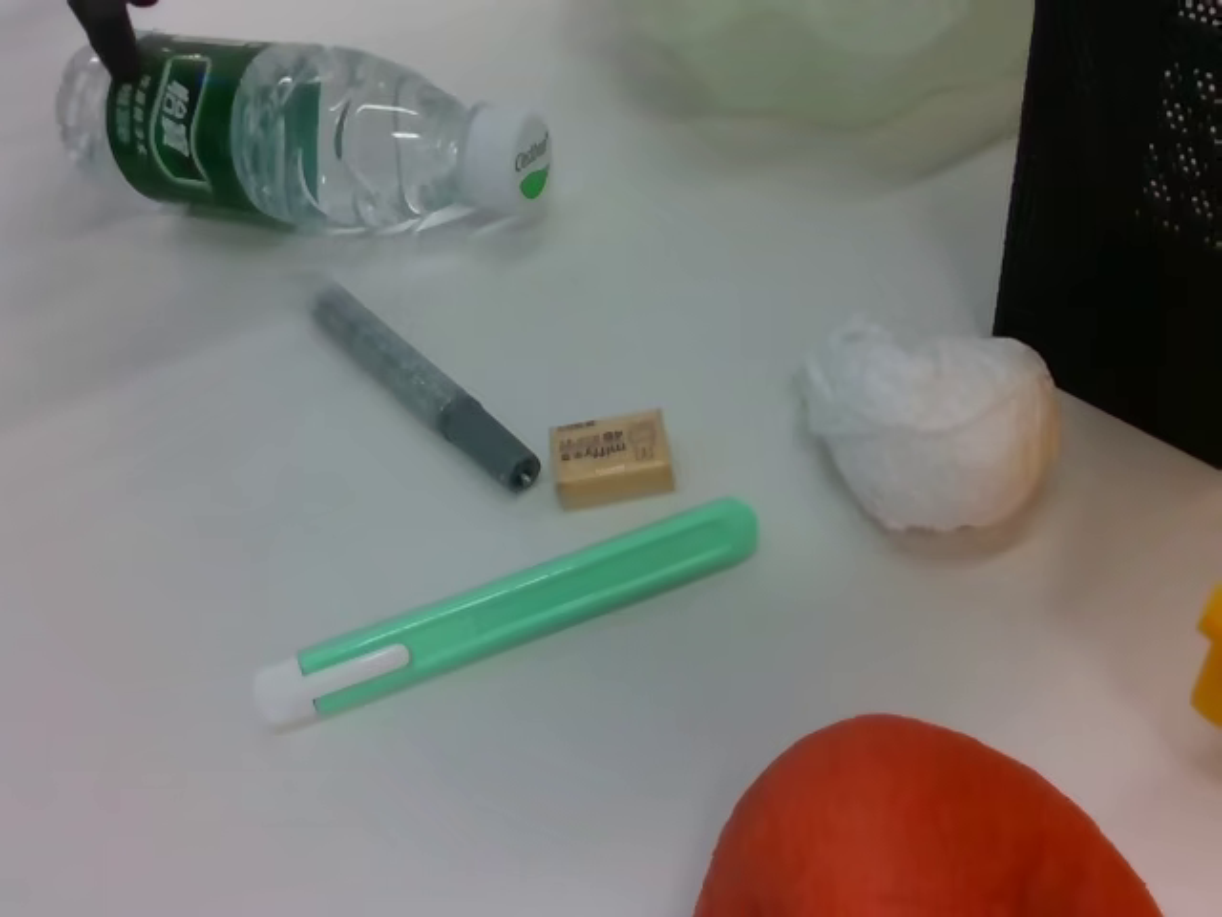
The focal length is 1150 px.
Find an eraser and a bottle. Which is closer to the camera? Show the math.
Eraser: at (608, 459), depth ≈ 30.7 cm
Bottle: at (319, 138), depth ≈ 37.8 cm
Depths: 30.7 < 37.8
Closer to the camera: eraser
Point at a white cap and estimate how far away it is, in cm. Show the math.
Position in the image: (506, 151)
Edges: (497, 213), (514, 110)
Size in pixels = √((514 − 497)² + (213 − 110)²) = 104 px
True size ≈ 3.3 cm
Distance from the camera = focal length × true size / size in pixels = 1150 × 3.3 / 104 = 36.5 cm
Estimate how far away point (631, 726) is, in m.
0.264
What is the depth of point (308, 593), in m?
0.303
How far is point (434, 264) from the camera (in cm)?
39.4
